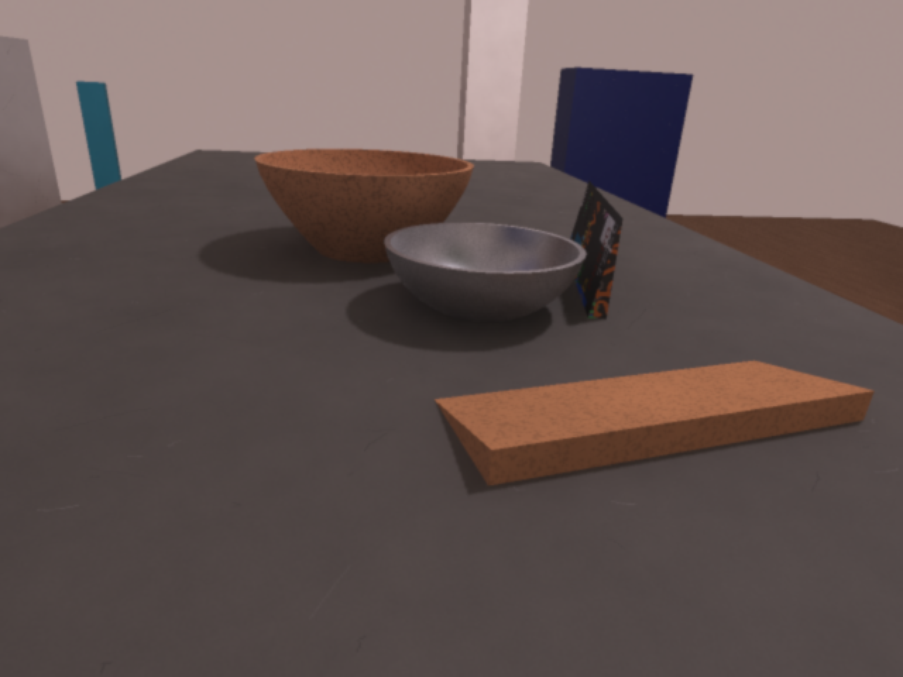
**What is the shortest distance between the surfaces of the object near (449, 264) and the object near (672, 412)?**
About 48 mm.

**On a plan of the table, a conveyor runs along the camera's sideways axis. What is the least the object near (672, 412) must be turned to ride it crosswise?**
About 70°.

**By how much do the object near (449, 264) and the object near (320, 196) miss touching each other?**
About 16 mm.

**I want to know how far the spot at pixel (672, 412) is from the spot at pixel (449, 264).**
About 169 mm.

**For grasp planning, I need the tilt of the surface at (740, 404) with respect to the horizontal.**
About 12°.

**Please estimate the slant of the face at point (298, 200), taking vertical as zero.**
About 27°.

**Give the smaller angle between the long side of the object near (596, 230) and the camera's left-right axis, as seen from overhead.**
About 85°.

